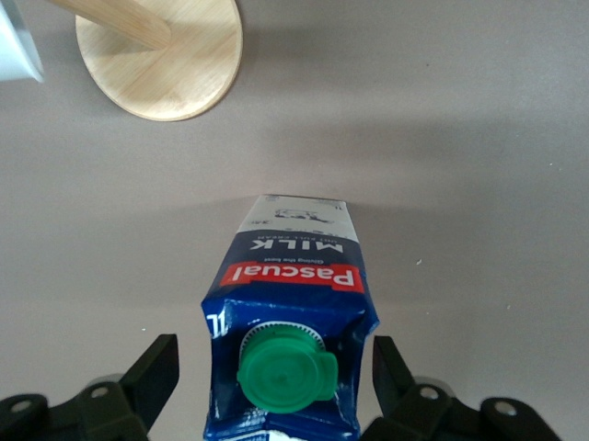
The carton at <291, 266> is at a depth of 15.6 cm.
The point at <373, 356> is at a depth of 15.0 cm.
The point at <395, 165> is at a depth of 30.0 cm.
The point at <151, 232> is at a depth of 32.3 cm.
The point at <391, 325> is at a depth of 34.4 cm.
